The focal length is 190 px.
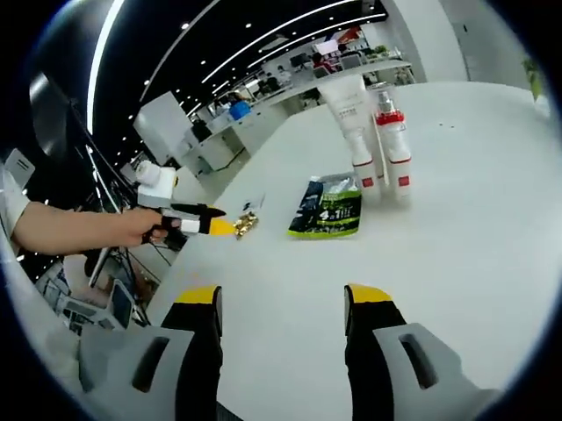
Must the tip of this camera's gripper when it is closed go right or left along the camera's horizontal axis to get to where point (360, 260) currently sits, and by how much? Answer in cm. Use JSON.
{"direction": "right", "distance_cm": 8.8}

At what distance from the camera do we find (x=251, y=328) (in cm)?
21.1

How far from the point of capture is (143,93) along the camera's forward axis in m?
2.731

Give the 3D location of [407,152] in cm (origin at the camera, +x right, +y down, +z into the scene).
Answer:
(14.9, -6.5, 17.7)

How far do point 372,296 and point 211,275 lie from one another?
32.5 centimetres

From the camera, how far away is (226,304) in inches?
10.24

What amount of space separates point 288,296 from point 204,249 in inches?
10.64

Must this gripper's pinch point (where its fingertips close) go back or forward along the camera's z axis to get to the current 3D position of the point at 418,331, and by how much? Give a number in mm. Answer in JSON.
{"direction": "back", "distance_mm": 82}

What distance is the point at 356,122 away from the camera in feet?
0.685

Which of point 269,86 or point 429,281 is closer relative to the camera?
point 429,281

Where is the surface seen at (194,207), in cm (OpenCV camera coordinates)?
(-17.7, 0.2, 34.5)

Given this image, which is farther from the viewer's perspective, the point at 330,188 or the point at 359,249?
the point at 330,188

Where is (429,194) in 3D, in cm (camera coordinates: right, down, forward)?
(22.4, -1.9, 21.7)

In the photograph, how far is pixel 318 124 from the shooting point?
66.4cm

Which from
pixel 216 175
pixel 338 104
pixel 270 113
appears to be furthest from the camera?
pixel 216 175

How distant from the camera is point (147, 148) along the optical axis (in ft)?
13.440

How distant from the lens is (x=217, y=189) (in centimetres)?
297.4

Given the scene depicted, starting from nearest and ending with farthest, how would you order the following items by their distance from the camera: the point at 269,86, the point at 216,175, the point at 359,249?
the point at 359,249, the point at 216,175, the point at 269,86

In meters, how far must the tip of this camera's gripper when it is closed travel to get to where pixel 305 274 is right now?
0.120

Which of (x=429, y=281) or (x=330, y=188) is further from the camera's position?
(x=330, y=188)

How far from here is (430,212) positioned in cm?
19.8

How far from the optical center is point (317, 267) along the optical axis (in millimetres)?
240

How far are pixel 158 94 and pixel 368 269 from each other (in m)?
5.440

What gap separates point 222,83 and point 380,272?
20.819 ft

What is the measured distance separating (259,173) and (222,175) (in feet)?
9.985

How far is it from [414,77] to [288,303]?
294.5 cm

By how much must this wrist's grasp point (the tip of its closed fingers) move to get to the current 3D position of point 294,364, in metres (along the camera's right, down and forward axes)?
(0.002, 0.121, 0.023)
